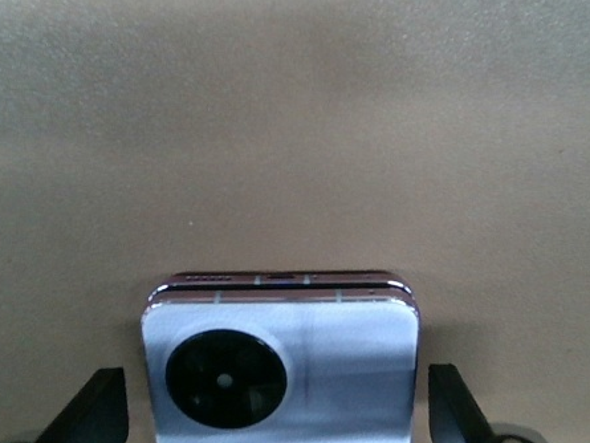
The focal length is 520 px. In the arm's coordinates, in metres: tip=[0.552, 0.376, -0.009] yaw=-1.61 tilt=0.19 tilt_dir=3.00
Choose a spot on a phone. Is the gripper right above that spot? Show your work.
Phone: pixel (280, 372)
Spot straight below the gripper: (278, 374)
Gap right in the image ≈ 0.003 m
Gap up in the image ≈ 0.021 m
Image right, in the arm's axes = (cos(yaw), sin(yaw)) = (cos(-1.61), sin(-1.61)) = (-0.039, -0.999)
Image up, in the arm's axes = (-sin(yaw), cos(yaw)) = (0.999, -0.039)
Move = gap right × image right + gap up × image up = 0.003 × (-0.039, -0.999) + 0.021 × (0.999, -0.039) = (0.021, -0.004) m
New position = tip + move = (0.552, 0.376) + (0.021, -0.004) = (0.573, 0.372) m
Distance to move = √(0.021² + (-0.004)²) = 0.021 m
Lined up (within 0.02 m)? 0.021 ≥ 0.02, so no
